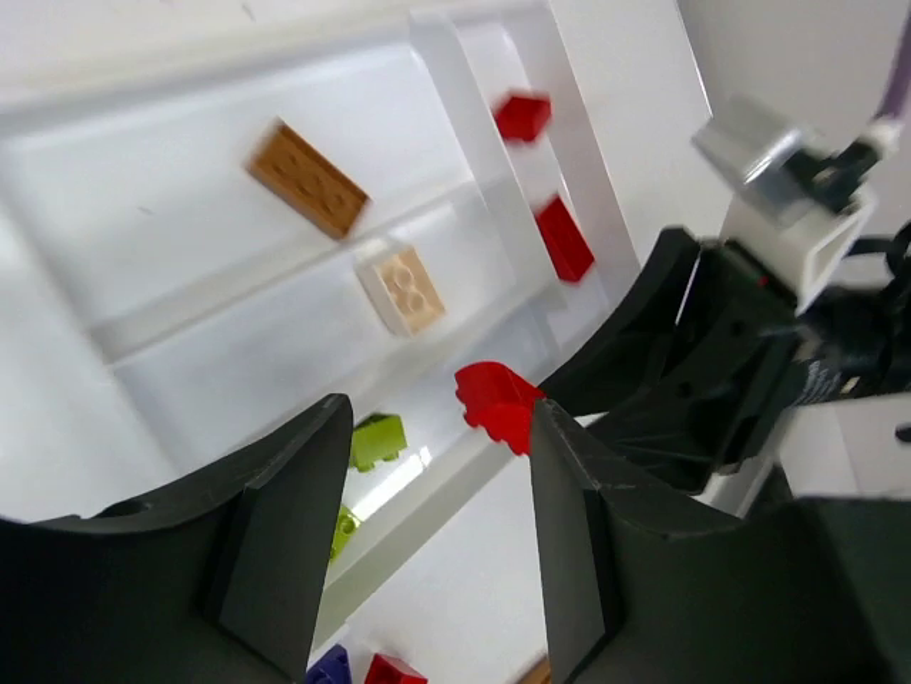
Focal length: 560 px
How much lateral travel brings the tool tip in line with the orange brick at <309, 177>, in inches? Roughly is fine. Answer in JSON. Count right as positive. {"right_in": -3}
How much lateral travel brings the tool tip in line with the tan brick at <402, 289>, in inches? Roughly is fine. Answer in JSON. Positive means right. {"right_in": -1}
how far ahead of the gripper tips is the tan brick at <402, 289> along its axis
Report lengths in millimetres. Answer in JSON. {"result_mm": 148}
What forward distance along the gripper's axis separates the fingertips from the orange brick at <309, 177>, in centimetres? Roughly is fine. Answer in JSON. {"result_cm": 18}
